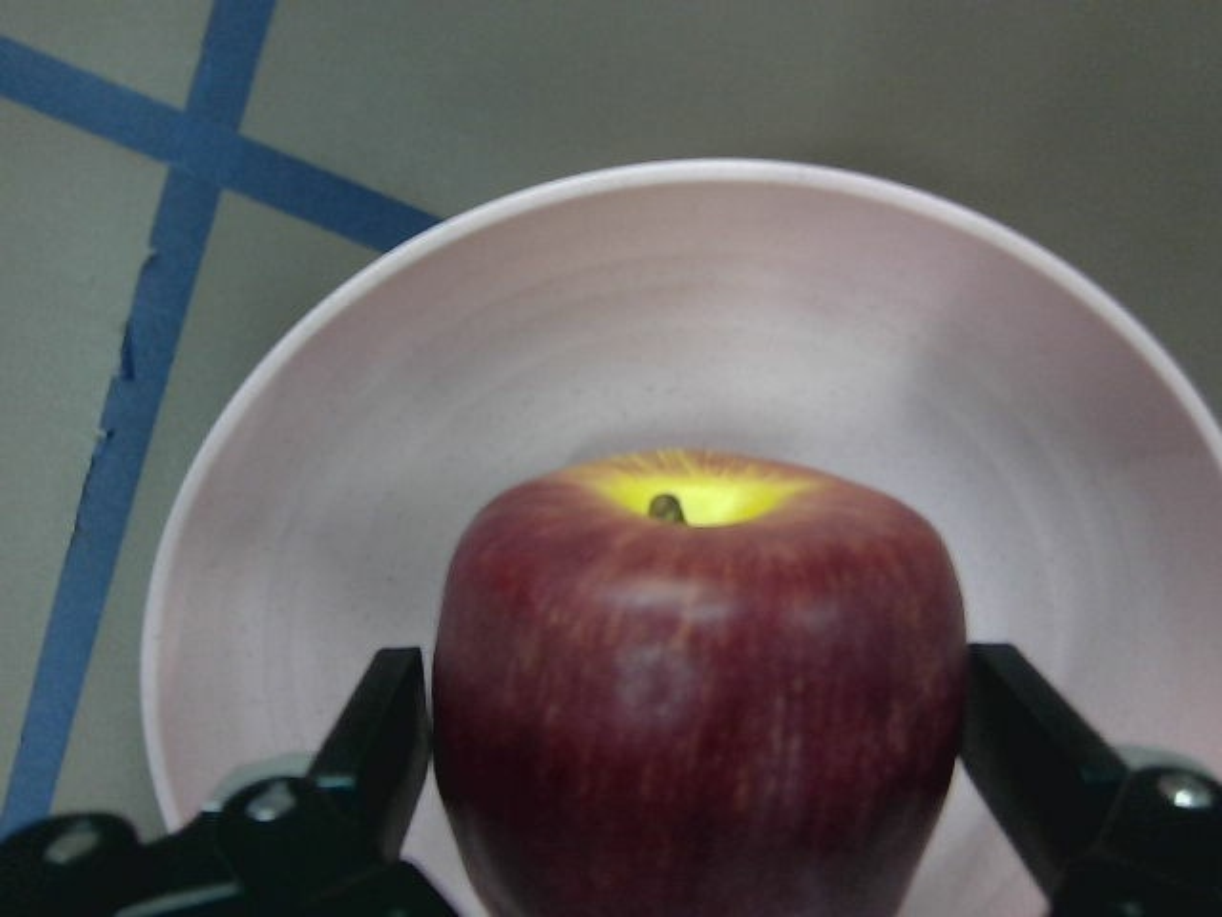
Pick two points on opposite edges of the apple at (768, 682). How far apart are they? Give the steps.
Physical size ≈ 7.2 cm
Edge pixels: (432, 682), (963, 682)
Size in pixels = 963 - 432 = 531 px
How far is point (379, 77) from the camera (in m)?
0.159
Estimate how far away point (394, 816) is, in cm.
12.5
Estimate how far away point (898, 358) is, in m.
0.157
